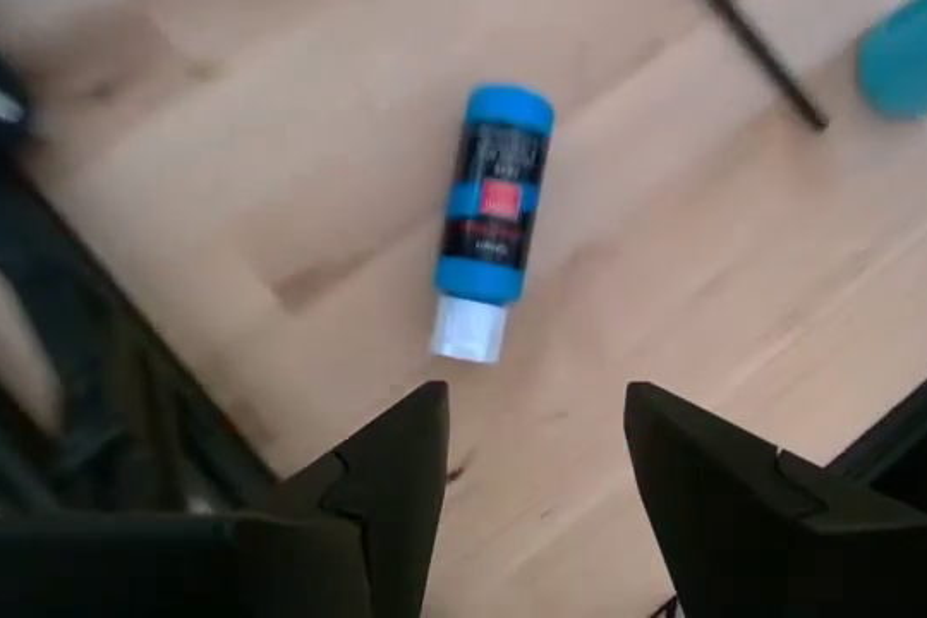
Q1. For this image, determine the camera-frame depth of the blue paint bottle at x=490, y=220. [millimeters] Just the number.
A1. 195

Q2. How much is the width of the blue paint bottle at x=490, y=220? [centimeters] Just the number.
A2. 3.2

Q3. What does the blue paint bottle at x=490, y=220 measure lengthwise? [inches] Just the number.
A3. 3.9

